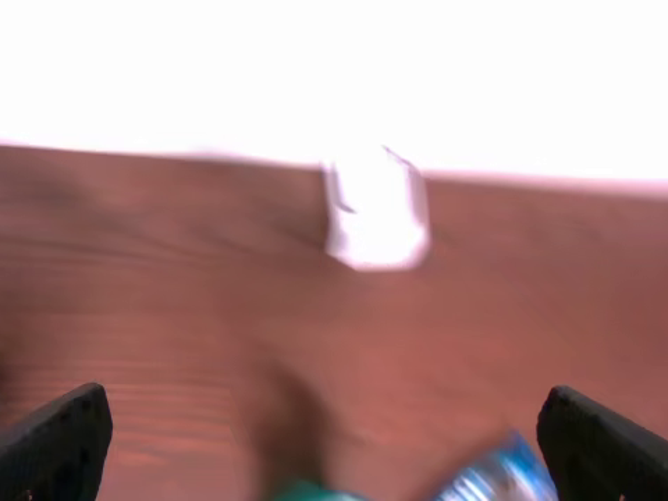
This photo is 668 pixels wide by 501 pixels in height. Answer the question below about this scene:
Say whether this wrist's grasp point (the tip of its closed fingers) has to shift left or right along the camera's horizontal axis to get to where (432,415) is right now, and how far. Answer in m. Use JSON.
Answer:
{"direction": "right", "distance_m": 0.108}

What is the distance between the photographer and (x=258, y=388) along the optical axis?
0.455 meters

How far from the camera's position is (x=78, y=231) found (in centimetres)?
49.1

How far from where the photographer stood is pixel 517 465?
0.468m

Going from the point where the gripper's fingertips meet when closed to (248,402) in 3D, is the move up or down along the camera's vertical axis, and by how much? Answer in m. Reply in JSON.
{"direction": "down", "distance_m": 0.117}

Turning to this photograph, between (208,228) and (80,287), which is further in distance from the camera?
(208,228)

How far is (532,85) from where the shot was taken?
516 mm

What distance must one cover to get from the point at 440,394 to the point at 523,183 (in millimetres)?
358

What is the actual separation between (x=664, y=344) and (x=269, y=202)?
55.6 centimetres

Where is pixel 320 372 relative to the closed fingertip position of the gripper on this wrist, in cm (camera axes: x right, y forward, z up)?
(-1.1, 38.3, -9.5)

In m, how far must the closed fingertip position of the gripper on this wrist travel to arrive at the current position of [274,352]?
0.394

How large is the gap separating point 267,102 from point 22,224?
0.983ft

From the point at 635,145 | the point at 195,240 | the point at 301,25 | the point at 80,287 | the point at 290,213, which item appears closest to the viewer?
the point at 301,25

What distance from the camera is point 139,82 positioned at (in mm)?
463

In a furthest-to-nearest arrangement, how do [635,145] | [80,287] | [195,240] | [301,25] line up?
[635,145] → [195,240] → [80,287] → [301,25]

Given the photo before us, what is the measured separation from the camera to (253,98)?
19.50 inches

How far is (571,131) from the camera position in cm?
59.1

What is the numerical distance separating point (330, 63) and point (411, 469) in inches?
16.51

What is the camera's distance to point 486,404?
0.505m

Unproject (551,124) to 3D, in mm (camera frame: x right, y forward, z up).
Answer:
(275, 577, 159)

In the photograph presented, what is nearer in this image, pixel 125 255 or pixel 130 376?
pixel 130 376

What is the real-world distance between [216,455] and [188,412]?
48 mm

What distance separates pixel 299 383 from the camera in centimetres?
46.7

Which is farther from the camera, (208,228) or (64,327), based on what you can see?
(208,228)

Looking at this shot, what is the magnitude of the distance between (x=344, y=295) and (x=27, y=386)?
32.9 centimetres

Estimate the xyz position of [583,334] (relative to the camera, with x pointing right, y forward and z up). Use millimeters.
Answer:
(319, 584, -108)

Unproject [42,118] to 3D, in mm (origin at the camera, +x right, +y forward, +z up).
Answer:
(-325, 491, 146)
